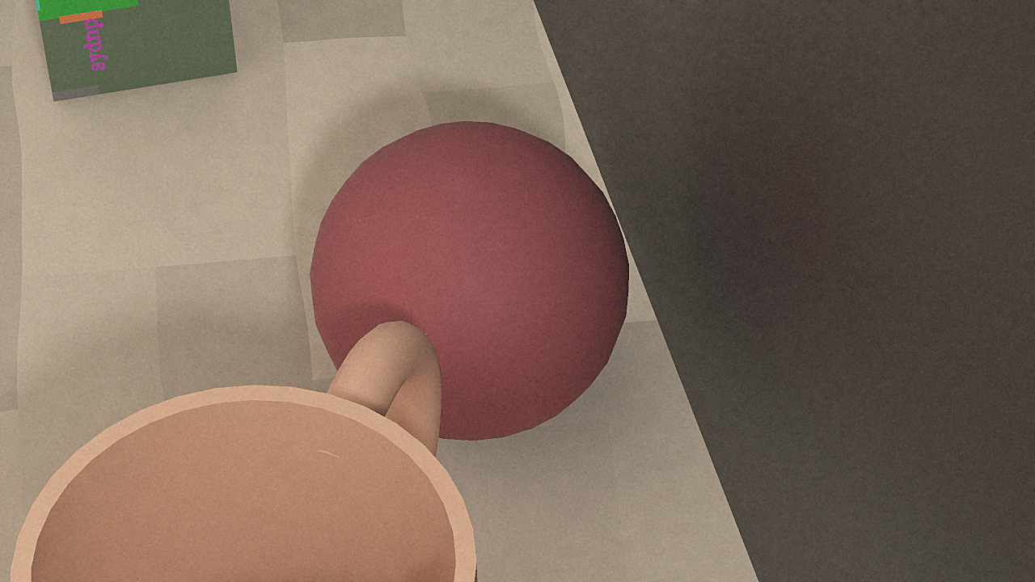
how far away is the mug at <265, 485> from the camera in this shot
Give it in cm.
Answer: 52 centimetres
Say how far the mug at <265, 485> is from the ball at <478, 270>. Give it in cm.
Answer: 6 centimetres
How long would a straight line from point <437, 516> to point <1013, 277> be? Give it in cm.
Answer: 13 centimetres
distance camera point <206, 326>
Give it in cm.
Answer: 61 centimetres
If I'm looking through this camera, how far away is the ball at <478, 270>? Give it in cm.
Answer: 55 centimetres
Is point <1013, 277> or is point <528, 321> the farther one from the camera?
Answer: point <528, 321>
